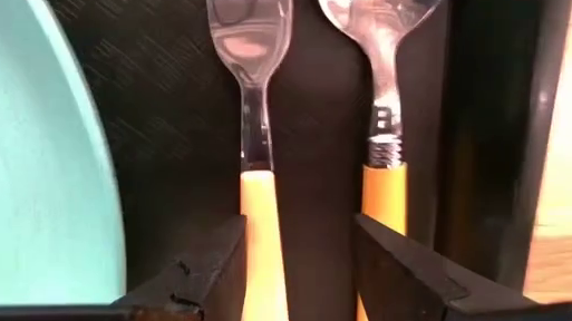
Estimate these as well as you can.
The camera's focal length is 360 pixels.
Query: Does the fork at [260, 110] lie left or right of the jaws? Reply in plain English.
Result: The lateral correction needed for the fork at [260, 110] is to the left.
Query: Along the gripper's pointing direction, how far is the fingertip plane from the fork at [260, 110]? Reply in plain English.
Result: The fork at [260, 110] lies ahead of the gripper tips, along the gripper axis, by 0.7 inches.
